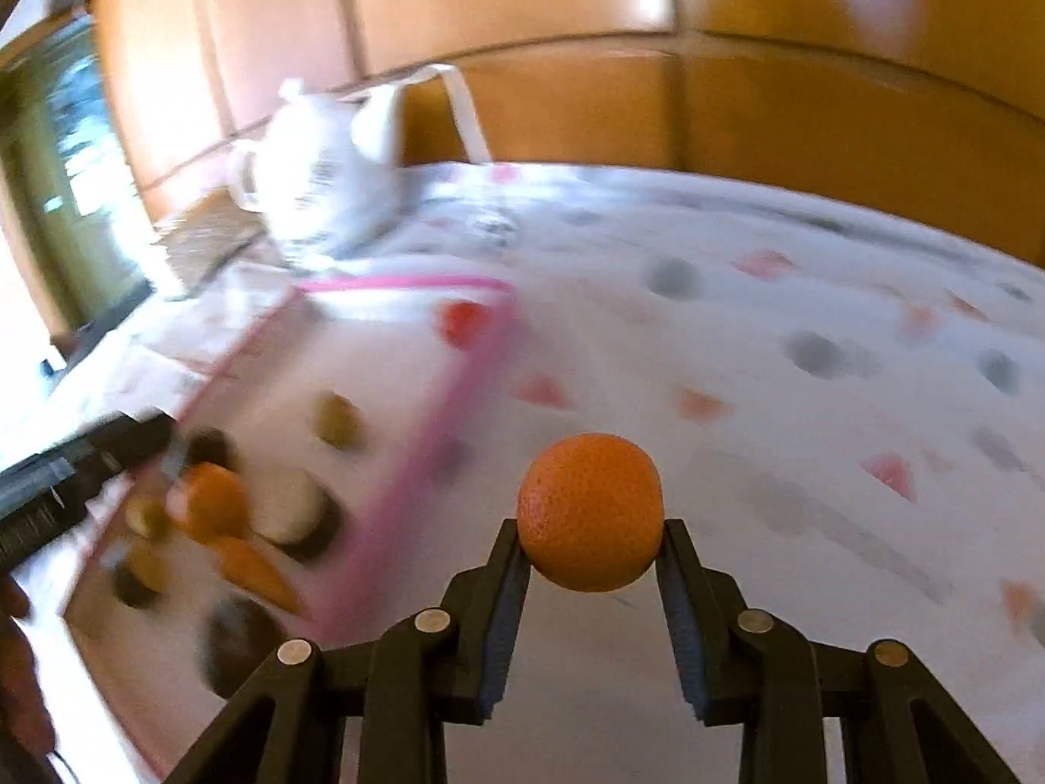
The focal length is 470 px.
The real-world width of the orange located at (591, 509) is close to 3.4 cm.
The depth at the tray located at (363, 338) is 28.0 cm.
The orange located at (591, 509) sits 9.8 cm from the camera.
